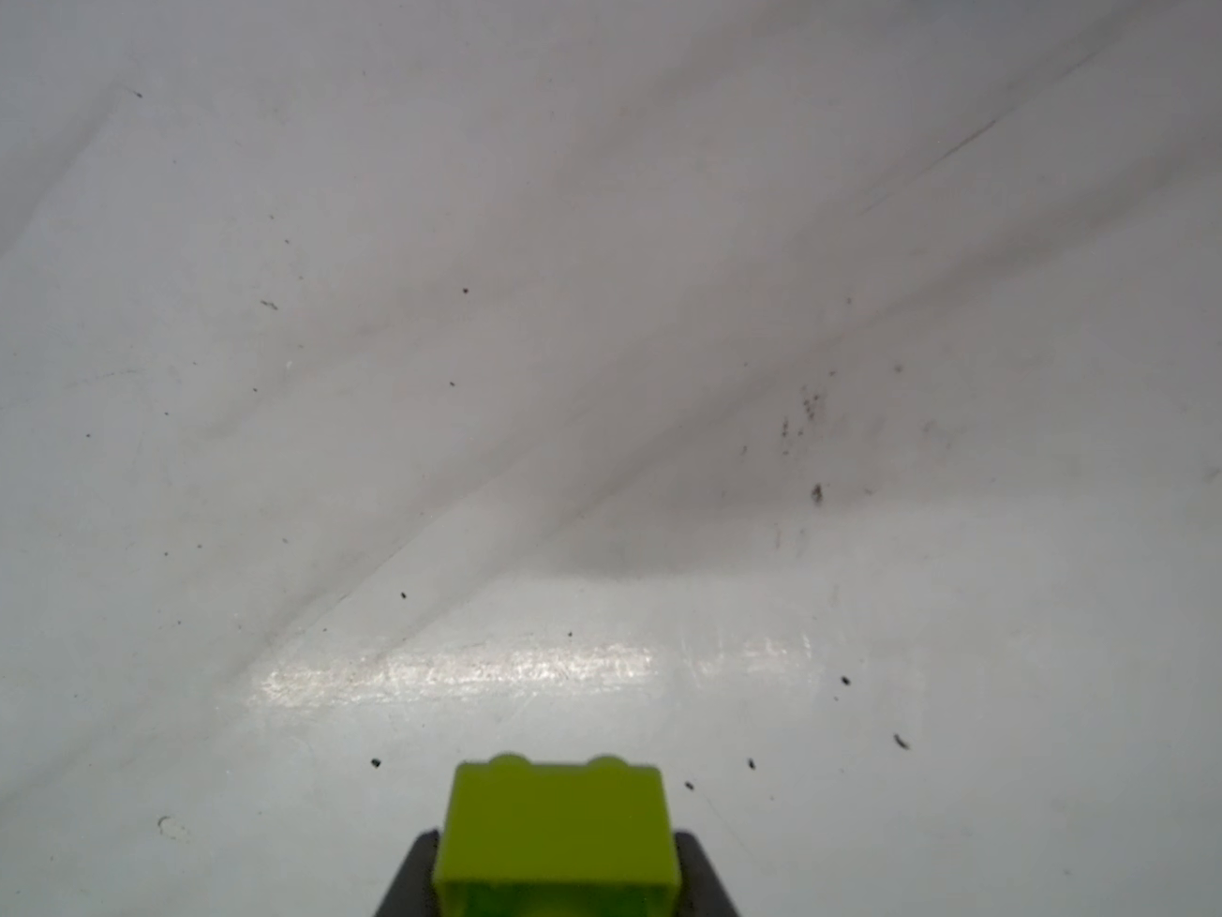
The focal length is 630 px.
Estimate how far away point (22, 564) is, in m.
0.166
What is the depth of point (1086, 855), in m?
0.160
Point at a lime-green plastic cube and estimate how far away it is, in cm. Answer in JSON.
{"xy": [556, 862], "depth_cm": 8.1}
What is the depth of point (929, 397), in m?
0.135
